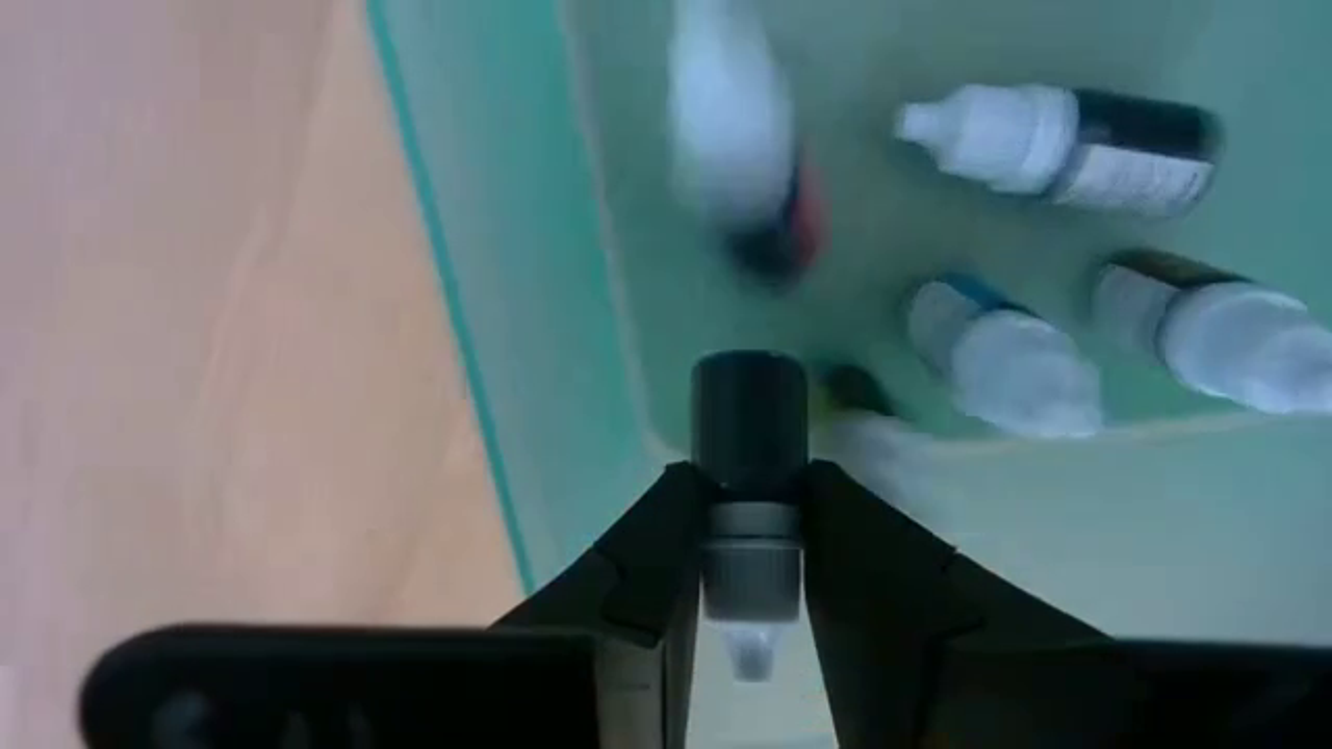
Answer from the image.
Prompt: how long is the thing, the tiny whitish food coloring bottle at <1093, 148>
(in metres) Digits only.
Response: 0.048

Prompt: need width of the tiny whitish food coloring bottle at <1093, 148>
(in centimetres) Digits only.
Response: 1.6

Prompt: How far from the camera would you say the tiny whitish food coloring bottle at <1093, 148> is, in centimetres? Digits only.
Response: 10.3

